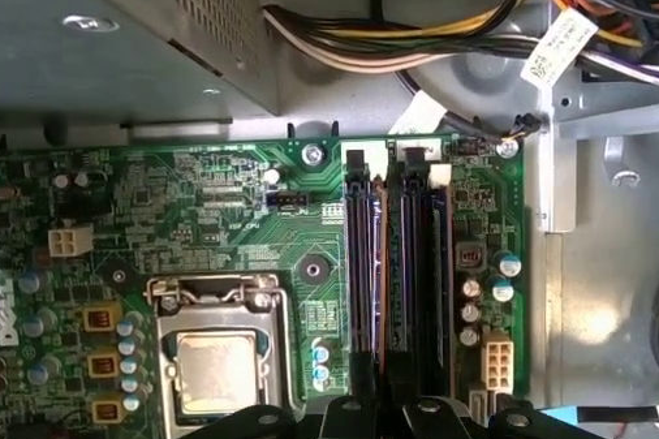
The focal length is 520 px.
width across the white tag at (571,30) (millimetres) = 12
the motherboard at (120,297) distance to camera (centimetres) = 19.9
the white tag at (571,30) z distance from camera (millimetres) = 159
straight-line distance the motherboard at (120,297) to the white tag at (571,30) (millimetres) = 185
